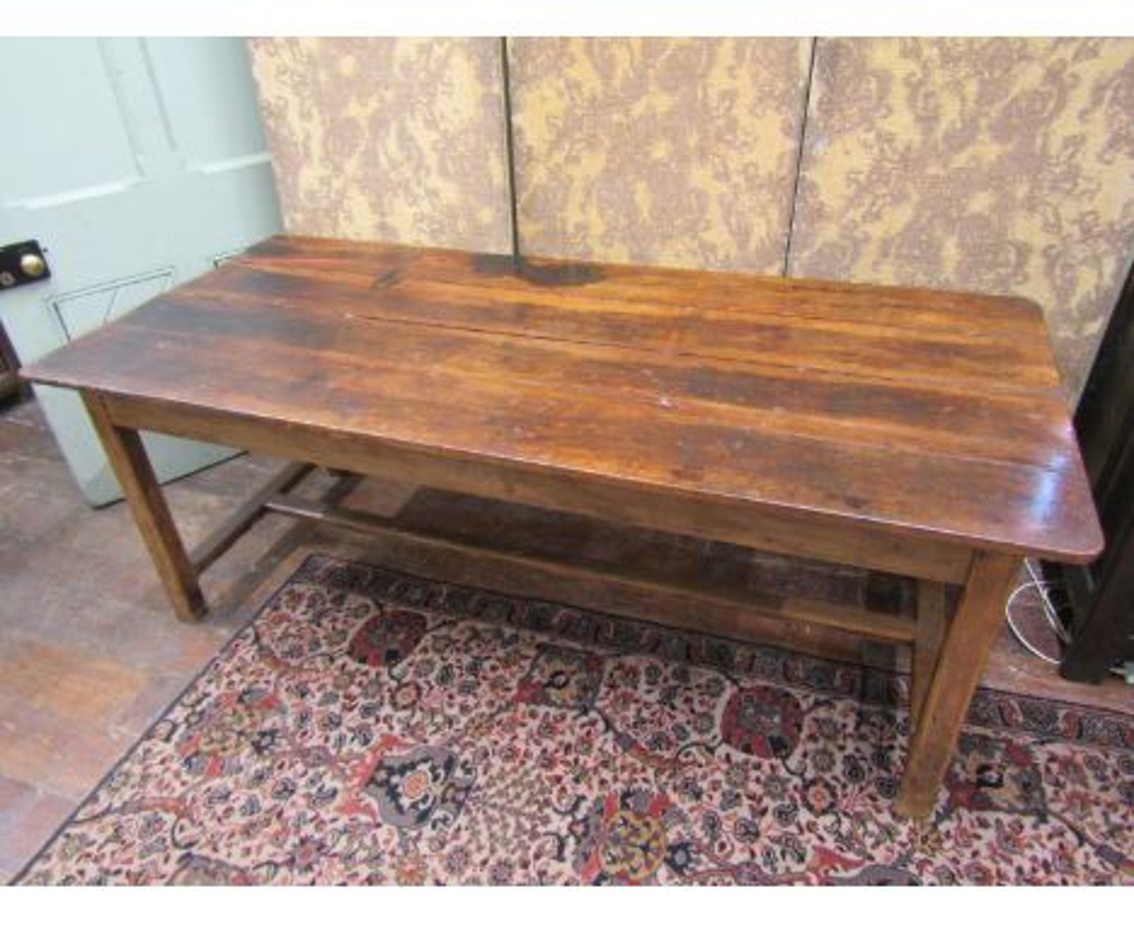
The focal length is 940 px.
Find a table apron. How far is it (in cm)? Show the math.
Location: (551, 487)
Edge pixels: (93, 393), (965, 567)
Size in the image = sqrt((965 - 93)^2 + (567 - 393)^2) = 889 px
True size ≈ 161.8 cm
Distance = focal length * true size / size in the image = 940 * 161.8 / 889 = 171.1 cm
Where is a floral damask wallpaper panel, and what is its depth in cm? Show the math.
Location: (657, 148)
Edge pixels: (517, 144), (798, 151)
Size in the image = sqrt((798 - 517)^2 + (151 - 144)^2) = 281 px
True size ≈ 70.4 cm
Distance = focal length * true size / size in the image = 940 * 70.4 / 281 = 235.5 cm
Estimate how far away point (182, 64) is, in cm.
255.2
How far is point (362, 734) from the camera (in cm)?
207.6
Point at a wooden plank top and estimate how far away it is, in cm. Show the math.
Location: (636, 383)
Edge pixels: (32, 369), (1072, 434)
Size in the image = sqrt((1072 - 32)^2 + (434 - 369)^2) = 1042 px
True size ≈ 208.4 cm
Distance = focal length * true size / size in the image = 940 * 208.4 / 1042 = 188.0 cm
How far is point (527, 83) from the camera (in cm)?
237.5
